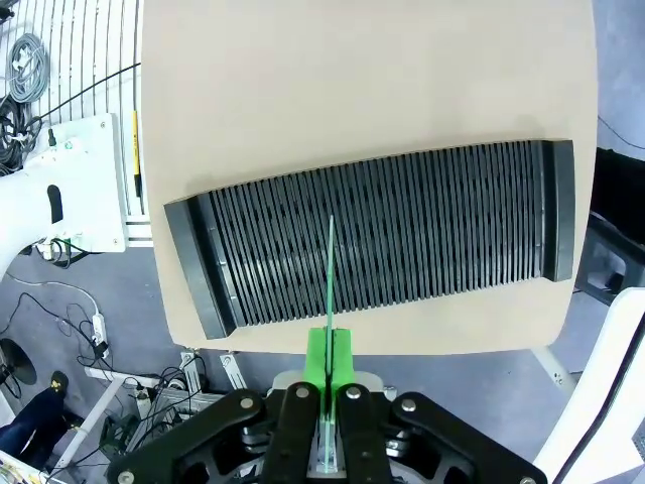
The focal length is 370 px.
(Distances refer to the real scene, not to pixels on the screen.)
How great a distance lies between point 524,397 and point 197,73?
200.9cm

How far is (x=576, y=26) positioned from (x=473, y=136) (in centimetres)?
23.8

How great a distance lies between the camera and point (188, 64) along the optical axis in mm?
371

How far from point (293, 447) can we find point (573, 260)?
0.510 metres

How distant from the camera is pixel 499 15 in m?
0.335

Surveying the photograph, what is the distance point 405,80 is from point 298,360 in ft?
4.642

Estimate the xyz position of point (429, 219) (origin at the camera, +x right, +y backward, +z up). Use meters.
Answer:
(0.123, -0.403, 0.037)

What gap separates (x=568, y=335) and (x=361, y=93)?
1.675 meters

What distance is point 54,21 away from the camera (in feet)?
1.472

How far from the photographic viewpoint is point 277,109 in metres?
0.389

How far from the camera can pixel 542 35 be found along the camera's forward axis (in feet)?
1.108

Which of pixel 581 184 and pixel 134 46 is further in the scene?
pixel 134 46

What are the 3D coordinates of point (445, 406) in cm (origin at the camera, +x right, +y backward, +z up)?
(62.2, -163.6, -78.9)

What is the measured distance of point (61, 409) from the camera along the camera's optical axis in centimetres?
167.3

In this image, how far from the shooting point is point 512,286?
451mm

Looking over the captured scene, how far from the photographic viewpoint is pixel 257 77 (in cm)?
37.6

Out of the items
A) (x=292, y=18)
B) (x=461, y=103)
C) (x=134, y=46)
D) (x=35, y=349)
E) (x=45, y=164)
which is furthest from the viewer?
(x=35, y=349)

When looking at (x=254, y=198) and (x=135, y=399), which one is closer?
(x=254, y=198)

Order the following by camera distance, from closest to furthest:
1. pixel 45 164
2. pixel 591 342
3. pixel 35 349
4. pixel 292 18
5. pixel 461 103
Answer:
1. pixel 292 18
2. pixel 461 103
3. pixel 45 164
4. pixel 591 342
5. pixel 35 349

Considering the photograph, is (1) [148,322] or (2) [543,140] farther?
(1) [148,322]

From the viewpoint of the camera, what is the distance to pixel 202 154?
1.339 feet

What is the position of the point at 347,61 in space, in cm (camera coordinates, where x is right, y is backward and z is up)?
(2.7, -36.8, 21.5)

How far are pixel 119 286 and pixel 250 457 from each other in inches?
64.61
